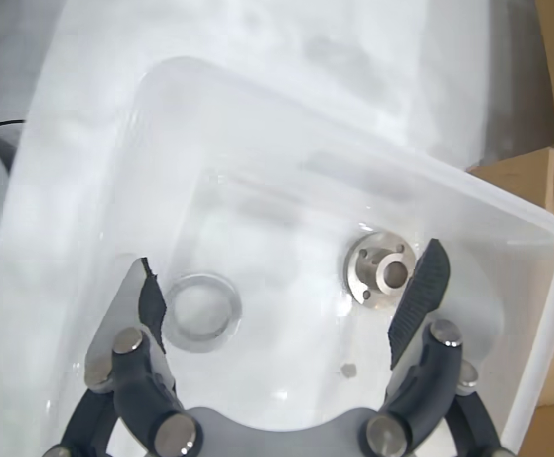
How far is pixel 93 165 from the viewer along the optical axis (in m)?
0.18

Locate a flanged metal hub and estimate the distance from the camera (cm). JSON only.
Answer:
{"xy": [381, 273], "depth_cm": 18.7}

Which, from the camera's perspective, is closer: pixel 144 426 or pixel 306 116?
pixel 144 426

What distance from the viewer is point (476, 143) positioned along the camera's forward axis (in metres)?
0.22

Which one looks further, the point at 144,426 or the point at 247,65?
the point at 247,65

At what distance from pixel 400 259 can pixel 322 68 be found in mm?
150

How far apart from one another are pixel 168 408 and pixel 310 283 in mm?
148

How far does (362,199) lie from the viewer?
0.21 meters

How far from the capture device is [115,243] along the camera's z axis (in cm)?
18.2

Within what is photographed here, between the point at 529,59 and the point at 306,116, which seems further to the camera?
the point at 529,59

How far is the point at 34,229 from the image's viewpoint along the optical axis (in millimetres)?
173

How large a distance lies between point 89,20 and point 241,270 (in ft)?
0.62

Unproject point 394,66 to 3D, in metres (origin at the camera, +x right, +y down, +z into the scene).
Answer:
(0.091, -0.126, 0.211)

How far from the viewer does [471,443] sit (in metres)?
0.06

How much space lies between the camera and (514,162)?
188mm

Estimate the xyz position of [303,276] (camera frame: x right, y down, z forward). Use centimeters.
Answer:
(1.8, 3.7, 20.3)

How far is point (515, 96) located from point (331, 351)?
0.28m

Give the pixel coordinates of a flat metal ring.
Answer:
(205,313)

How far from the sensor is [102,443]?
0.226ft

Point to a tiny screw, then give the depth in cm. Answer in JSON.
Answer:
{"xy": [347, 368], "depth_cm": 21.1}
